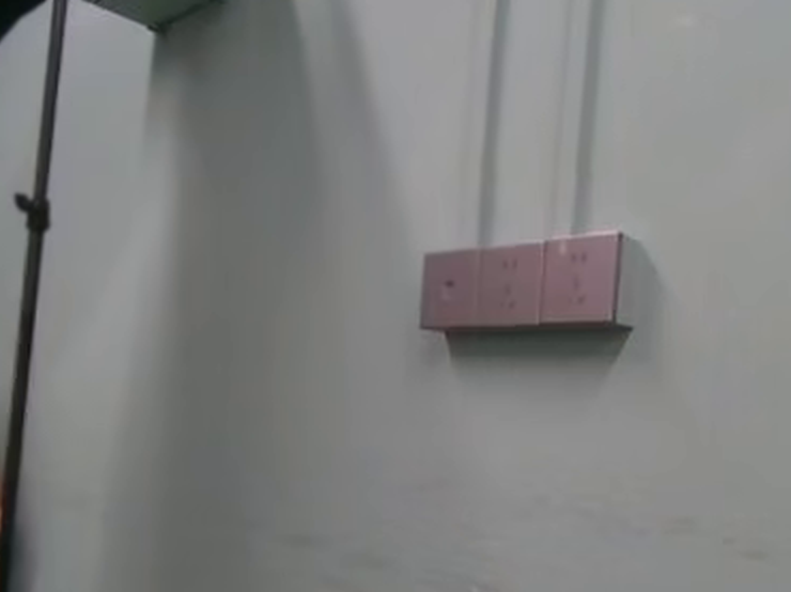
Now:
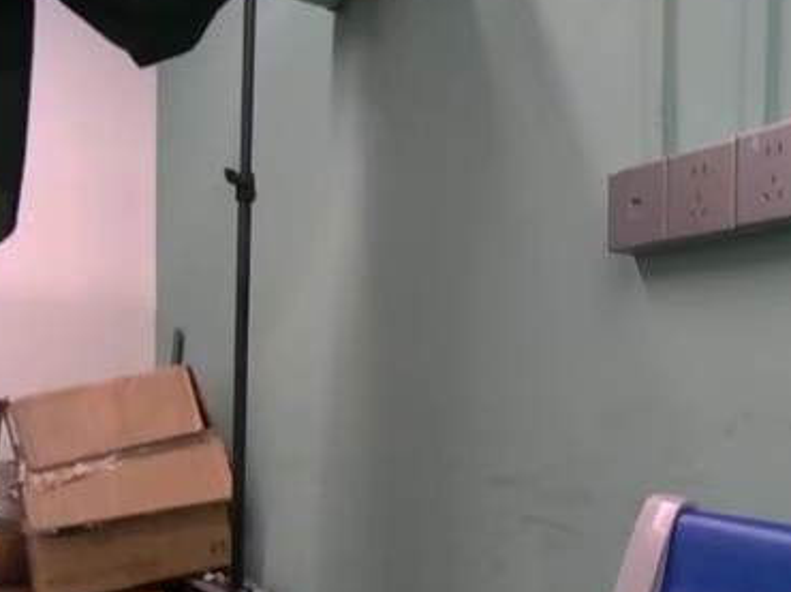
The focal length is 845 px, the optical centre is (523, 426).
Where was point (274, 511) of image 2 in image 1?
[47, 549]
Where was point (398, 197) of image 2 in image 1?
[210, 236]
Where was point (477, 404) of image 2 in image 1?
[279, 460]
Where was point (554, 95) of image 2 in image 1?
[378, 164]
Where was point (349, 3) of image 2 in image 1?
[172, 25]
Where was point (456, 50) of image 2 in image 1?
[282, 99]
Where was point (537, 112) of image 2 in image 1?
[360, 177]
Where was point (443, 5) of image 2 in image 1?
[272, 51]
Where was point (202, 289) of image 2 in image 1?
out of view
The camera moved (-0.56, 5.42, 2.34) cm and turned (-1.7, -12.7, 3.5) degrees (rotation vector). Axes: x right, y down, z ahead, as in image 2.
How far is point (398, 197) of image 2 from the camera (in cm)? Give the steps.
Match in image 1: (210, 236)
Lens distortion: small
With the camera's turn undone = (210, 236) rotated by (1.7, 12.7, -3.5) degrees = (397, 234)
Parallax in y = 234 - 197 = 37 px
Pixels from centre = 234 - 426 = -192 px
Depth = (focal length * move down - pixels from centre * move ahead) / parallax = (845 * 5.42 - (-192) * 2.34) / 37 = (4579.9 - (-449.28)) / 37 = 5029.18 / 37 = 135.9 cm
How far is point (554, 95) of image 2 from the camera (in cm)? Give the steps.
Match in image 1: (378, 164)
Lens distortion: small
With the camera's turn undone = (378, 164) rotated by (1.7, 12.7, -3.5) degrees = (550, 144)
Parallax in y = 144 - 95 = 49 px
Pixels from centre = 144 - 426 = -282 px
Depth = (focal length * move down - pixels from centre * move ahead) / parallax = (845 * 5.42 - (-282) * 2.34) / 49 = (4579.9 - (-659.88)) / 49 = 5239.78 / 49 = 106.9 cm
